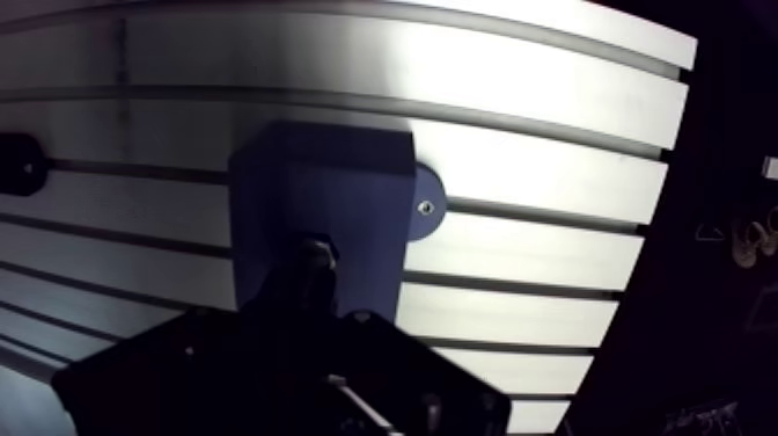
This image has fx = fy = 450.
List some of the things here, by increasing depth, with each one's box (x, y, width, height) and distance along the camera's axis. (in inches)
black plastic part: [0, 133, 50, 63], 9.1 in
brown shoe: [732, 221, 36, 48], 46.4 in

